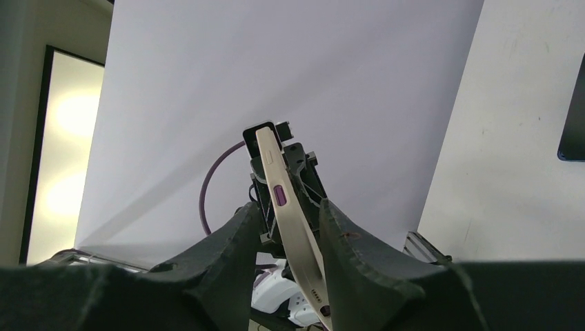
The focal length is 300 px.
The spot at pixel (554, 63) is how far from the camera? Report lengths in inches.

17.1 in

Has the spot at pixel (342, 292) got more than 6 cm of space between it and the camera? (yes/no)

Yes

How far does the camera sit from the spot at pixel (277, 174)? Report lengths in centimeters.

19.0 cm

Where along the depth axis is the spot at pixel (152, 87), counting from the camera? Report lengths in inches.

31.6 in

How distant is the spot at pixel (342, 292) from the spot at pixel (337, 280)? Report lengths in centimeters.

0.8 cm

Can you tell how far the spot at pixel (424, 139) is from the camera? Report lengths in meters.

0.769 m

